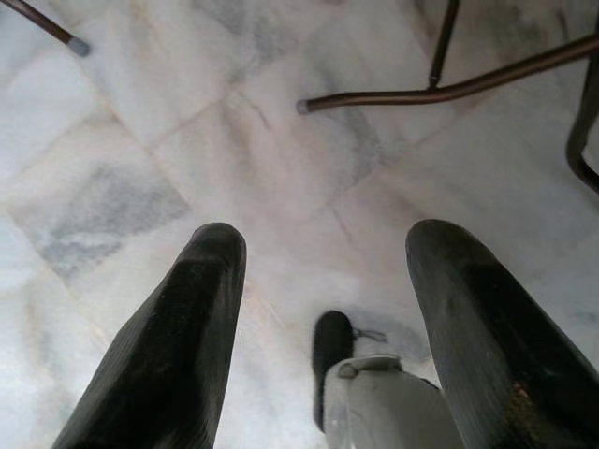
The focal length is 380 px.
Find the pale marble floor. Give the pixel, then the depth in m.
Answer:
(141, 140), 0.682 m

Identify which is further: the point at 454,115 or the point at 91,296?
the point at 454,115

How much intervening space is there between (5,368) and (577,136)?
942 mm

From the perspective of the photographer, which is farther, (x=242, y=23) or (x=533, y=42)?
(x=533, y=42)

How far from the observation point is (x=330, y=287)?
0.663 metres

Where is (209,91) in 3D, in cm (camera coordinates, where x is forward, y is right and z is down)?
(70.0, -17.5, -24.6)

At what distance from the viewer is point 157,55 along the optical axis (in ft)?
2.313

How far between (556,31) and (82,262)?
3.476 feet

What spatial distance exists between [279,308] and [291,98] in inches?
15.04

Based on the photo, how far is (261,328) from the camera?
2.128 ft

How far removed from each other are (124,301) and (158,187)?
0.670ft

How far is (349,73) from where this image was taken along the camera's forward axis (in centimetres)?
72.1

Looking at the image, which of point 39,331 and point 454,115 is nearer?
point 39,331

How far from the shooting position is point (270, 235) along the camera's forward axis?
2.199 ft

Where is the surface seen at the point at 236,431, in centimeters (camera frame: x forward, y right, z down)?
(62.6, -11.2, 34.2)

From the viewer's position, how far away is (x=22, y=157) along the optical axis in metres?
0.668

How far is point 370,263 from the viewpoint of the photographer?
0.672 meters

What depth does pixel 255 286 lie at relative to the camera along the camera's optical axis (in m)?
0.658
